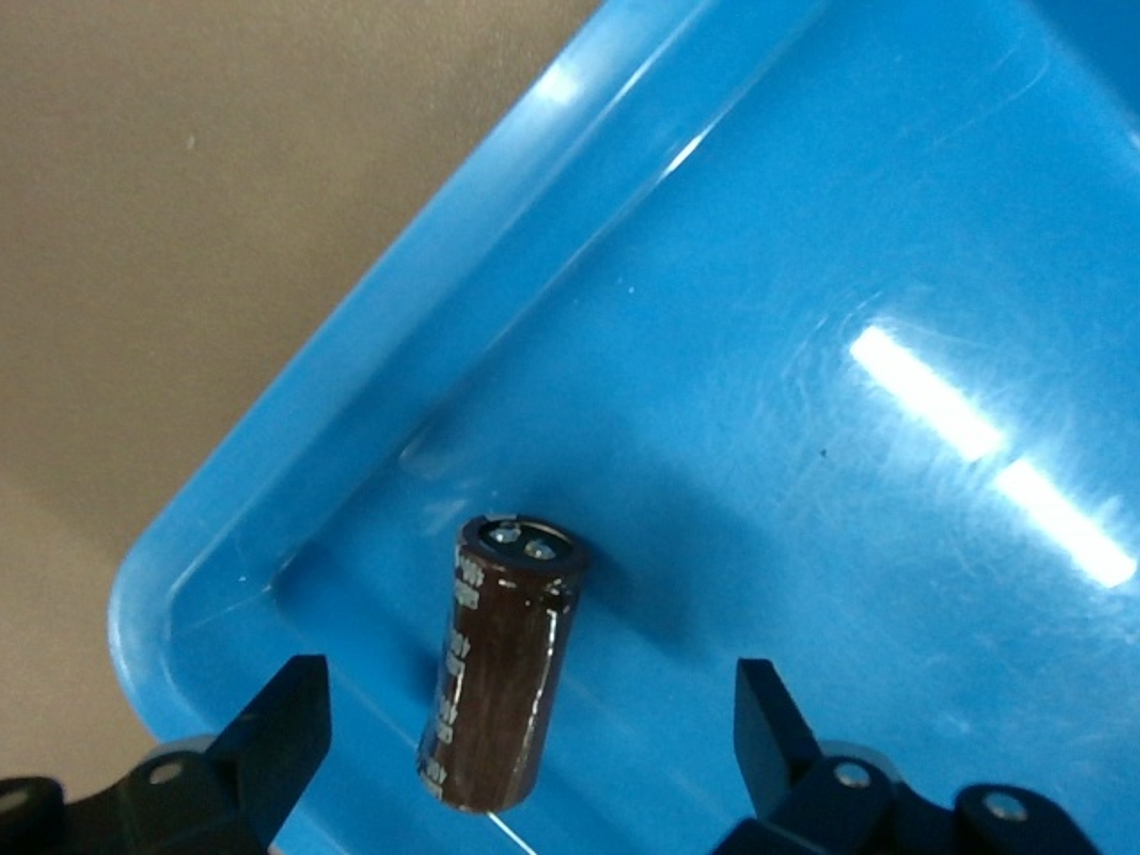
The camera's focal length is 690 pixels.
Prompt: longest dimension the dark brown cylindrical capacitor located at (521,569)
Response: 6.5 cm.

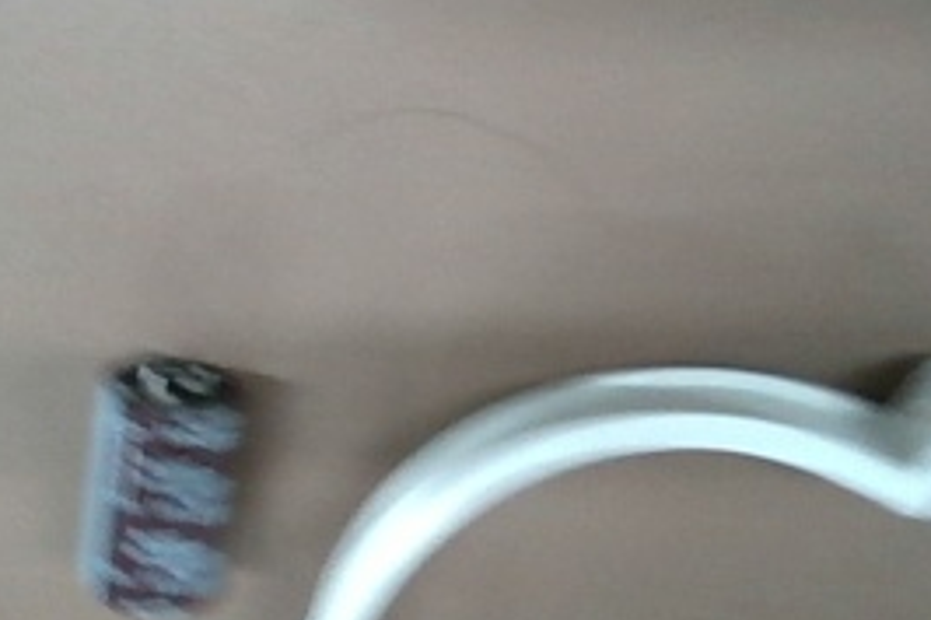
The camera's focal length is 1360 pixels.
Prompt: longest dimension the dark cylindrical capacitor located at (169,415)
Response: 5.2 cm.

